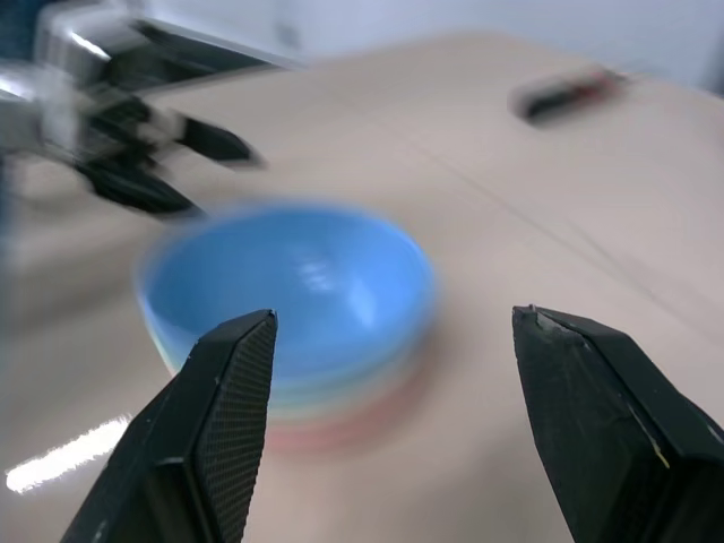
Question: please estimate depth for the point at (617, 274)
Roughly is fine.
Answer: 30 cm

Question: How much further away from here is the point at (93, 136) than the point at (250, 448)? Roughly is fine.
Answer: 21 cm

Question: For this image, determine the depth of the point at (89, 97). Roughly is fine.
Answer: 27 cm

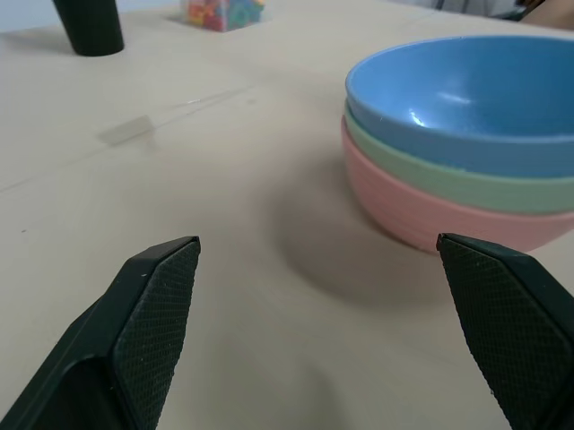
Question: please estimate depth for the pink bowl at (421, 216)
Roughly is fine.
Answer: 16 cm

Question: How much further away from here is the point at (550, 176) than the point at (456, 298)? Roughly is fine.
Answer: 4 cm

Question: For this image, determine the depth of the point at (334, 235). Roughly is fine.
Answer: 22 cm

